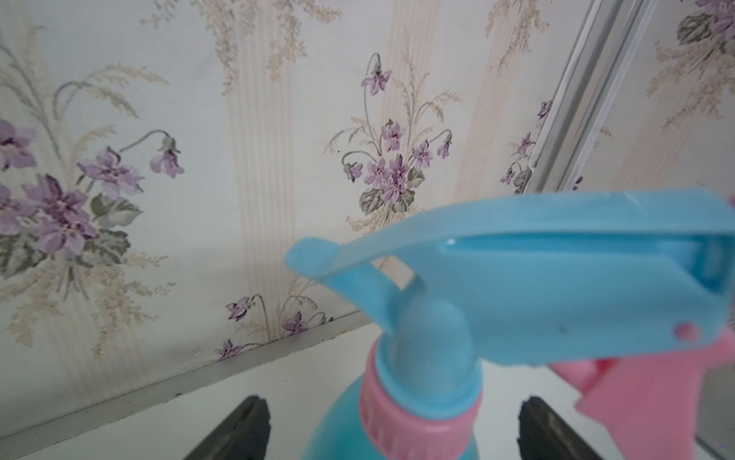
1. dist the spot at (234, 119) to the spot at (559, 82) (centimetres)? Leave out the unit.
33
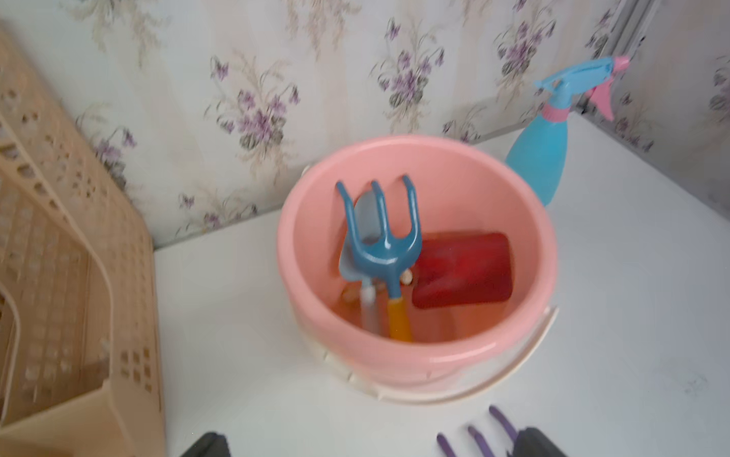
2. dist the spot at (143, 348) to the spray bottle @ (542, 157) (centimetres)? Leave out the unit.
52
